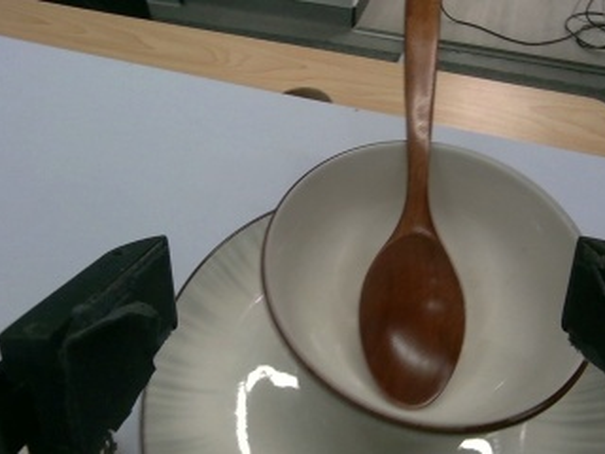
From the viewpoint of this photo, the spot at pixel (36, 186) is 11.0in away.
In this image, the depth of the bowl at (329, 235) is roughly 7.1in.
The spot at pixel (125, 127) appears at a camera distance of 12.2in.
